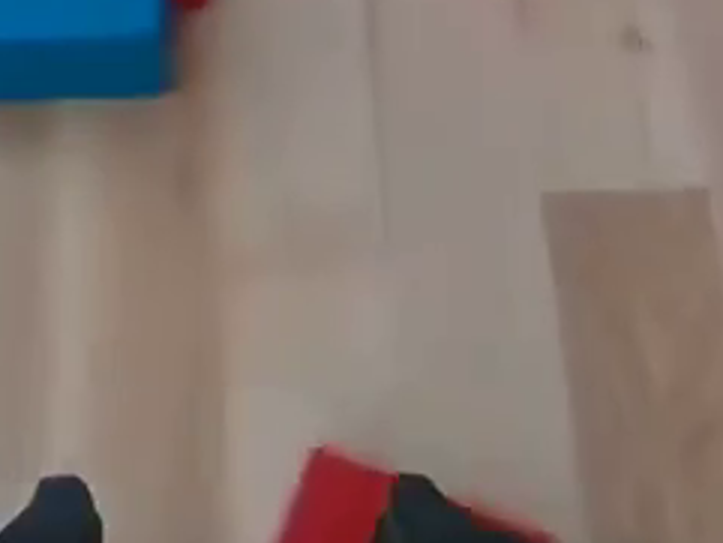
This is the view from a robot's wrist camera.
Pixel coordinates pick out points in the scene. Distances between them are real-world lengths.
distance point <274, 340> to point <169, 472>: 4.4 centimetres
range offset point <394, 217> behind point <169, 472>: 3.9 centimetres
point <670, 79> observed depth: 30.7 centimetres
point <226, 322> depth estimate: 25.3 centimetres
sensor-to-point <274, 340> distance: 25.4 centimetres
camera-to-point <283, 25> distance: 29.1 centimetres
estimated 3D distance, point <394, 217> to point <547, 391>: 6.1 centimetres
